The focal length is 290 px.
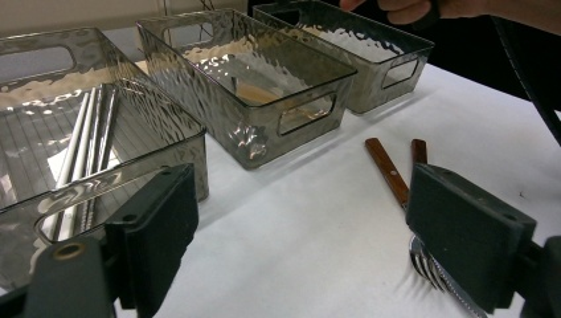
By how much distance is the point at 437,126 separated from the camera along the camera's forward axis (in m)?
0.397

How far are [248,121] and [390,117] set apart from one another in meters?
0.237

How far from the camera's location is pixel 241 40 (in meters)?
0.472

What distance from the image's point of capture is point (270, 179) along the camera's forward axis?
0.293 meters

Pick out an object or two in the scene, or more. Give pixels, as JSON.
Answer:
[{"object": "fork", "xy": [429, 265]}]

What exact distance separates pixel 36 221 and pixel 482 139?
472 mm

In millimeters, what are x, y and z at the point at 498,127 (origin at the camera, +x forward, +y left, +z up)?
(411, -314, 45)

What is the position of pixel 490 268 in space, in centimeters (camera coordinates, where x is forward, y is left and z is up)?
(6.6, -4.9, -2.5)

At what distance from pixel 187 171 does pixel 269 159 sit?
21.4 cm

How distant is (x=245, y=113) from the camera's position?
253 millimetres

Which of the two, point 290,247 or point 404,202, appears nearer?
point 290,247

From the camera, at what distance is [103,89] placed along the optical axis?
1.241ft

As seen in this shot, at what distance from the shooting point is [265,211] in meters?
0.263

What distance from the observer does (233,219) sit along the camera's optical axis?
253mm

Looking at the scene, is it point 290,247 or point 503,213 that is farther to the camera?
point 290,247

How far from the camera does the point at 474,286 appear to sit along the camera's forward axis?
71 mm

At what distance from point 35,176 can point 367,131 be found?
36.0 cm
